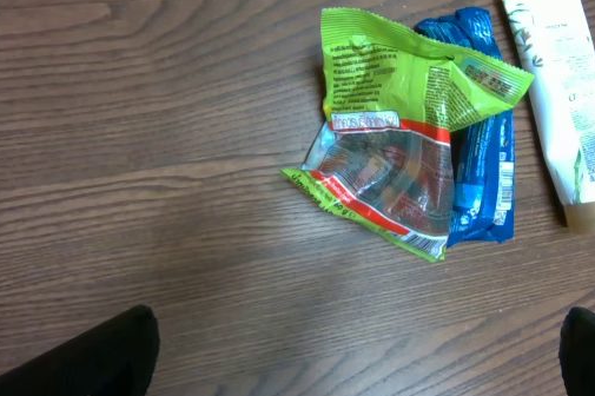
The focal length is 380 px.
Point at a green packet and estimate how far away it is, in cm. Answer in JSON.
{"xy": [416, 86], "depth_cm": 24.6}
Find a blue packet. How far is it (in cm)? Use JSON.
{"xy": [484, 172], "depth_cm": 28.0}
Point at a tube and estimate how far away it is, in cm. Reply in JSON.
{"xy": [542, 5], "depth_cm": 31.6}
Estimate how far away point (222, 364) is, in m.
0.277
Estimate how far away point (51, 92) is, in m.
0.263
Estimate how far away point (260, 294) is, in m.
0.283
